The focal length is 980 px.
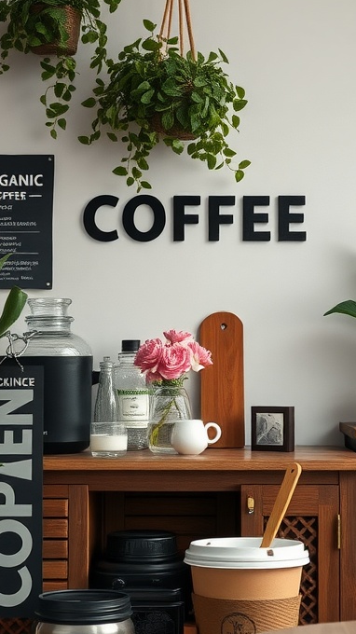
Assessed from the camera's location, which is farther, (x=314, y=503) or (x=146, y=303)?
(x=146, y=303)

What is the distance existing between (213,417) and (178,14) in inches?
58.8

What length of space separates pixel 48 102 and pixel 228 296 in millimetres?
996

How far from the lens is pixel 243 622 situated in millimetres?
2735

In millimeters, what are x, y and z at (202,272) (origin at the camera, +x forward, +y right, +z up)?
(3655, 92, 164)

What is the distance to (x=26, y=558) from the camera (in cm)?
305

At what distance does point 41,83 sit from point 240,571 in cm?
200

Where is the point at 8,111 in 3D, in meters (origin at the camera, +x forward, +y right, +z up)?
(3.73, -0.64, 0.77)

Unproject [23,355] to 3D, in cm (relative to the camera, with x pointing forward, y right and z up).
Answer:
(331, -52, -13)

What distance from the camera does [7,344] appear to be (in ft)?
12.0

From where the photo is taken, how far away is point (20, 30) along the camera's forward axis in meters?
3.58

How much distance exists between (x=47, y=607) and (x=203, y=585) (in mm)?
447

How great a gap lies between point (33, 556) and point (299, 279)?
55.2 inches

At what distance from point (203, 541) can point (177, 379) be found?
63 cm

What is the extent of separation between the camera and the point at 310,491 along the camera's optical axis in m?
3.05

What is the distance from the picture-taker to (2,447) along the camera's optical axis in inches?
122

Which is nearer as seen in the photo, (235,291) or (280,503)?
(280,503)

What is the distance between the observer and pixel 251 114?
3685 millimetres

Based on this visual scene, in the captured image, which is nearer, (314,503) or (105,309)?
(314,503)

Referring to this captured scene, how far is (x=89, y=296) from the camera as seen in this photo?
367 centimetres

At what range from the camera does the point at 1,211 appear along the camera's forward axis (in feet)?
12.1
